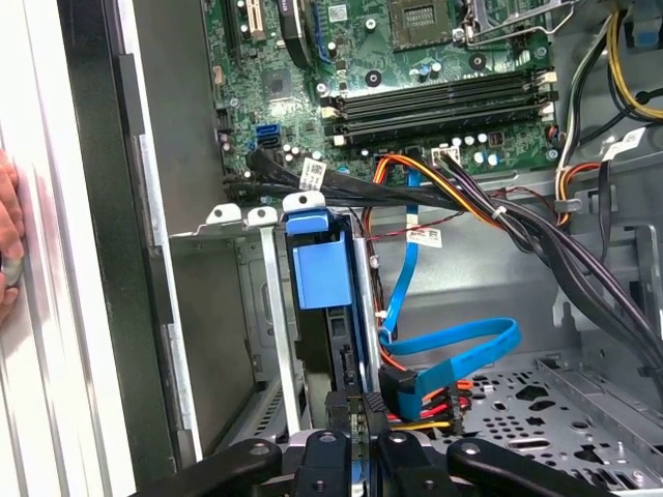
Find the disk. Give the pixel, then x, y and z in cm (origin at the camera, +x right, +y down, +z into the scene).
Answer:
(322,273), at (-0.3, 0.9, 17.0)

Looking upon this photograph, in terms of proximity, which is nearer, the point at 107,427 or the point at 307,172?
the point at 307,172

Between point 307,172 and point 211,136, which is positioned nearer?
point 307,172

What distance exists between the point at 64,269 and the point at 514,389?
372 mm

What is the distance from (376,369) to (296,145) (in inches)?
7.36

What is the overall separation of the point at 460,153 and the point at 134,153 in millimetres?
218

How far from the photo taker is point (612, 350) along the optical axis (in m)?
0.264

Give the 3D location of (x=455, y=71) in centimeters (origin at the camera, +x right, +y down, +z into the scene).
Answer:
(9.1, -13.1, 29.6)

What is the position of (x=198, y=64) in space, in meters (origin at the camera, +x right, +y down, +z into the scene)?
(-0.092, -0.132, 0.286)

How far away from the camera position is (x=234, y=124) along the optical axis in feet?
1.019

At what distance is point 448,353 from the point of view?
1.070 feet

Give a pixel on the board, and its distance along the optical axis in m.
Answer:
(414,84), 0.298 m

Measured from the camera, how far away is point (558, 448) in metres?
0.206

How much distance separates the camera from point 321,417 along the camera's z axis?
0.178m

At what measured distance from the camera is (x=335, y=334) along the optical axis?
176 mm

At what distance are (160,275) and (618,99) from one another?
0.975 feet

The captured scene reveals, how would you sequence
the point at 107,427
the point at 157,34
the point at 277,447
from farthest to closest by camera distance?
the point at 107,427
the point at 157,34
the point at 277,447

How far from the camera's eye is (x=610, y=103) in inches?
11.57

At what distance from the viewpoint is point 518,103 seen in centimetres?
28.4
